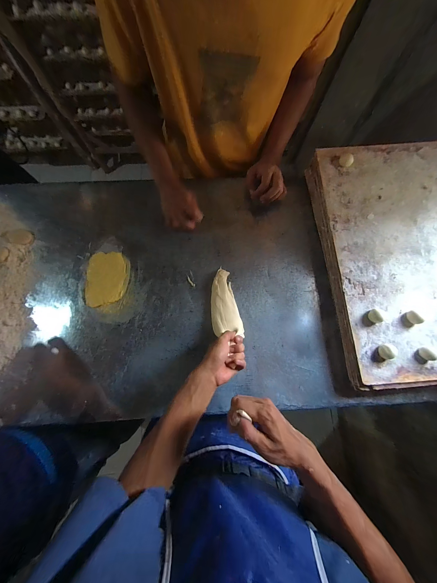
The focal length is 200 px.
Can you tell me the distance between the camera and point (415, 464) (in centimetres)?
85.3

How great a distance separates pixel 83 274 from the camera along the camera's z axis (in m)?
0.531

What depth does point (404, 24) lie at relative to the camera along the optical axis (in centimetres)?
74.6

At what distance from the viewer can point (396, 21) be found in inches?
30.39

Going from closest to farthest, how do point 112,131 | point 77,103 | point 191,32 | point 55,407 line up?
point 191,32, point 55,407, point 77,103, point 112,131

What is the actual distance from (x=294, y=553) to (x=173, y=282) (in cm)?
48.8

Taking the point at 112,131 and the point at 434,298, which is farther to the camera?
the point at 112,131

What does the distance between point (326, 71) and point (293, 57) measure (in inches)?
46.36

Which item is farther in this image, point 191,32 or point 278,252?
point 278,252

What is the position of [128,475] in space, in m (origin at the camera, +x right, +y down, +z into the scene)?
(-0.137, 0.281, 0.312)

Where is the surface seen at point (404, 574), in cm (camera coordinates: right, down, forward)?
(23.6, 36.0, 26.0)

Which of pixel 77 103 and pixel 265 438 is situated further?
pixel 77 103

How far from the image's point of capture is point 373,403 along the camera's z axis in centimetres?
48.0

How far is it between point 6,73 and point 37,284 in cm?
156.1

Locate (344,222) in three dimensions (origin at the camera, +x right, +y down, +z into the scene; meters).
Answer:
(0.319, -0.174, 0.517)

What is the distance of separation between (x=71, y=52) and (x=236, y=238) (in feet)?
4.749

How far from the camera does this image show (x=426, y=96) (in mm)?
710

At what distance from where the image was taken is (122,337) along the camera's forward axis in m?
0.502

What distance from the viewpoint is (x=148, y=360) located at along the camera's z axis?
0.492 metres

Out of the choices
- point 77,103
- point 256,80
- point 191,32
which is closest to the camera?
point 191,32

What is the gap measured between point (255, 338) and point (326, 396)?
212mm

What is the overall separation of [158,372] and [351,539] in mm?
408

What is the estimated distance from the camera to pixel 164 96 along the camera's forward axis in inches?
17.22
